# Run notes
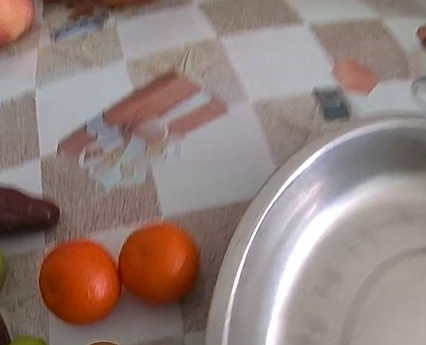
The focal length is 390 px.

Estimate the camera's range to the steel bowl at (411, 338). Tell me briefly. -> Roughly 16.0 cm.
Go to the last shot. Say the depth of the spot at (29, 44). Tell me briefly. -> It's about 30.3 cm away.
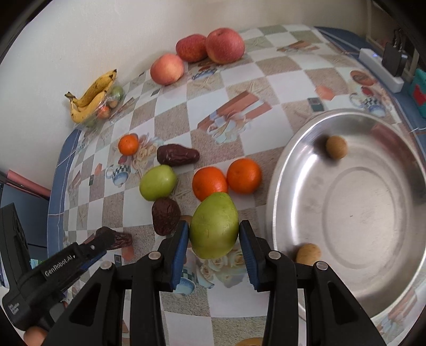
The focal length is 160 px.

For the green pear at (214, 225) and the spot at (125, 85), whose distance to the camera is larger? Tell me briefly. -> The spot at (125, 85) sits farther back.
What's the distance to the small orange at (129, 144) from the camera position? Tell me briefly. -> Roughly 24.0 cm.
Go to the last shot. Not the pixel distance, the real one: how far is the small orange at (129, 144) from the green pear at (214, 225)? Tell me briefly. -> Close to 21.3 cm.
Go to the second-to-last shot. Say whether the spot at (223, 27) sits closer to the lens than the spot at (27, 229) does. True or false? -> false
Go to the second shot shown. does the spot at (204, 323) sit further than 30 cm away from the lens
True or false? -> false
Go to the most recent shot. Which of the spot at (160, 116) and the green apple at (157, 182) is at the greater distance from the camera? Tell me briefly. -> The spot at (160, 116), it's more distant.
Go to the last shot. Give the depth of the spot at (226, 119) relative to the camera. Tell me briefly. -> It's about 21.0 cm away.
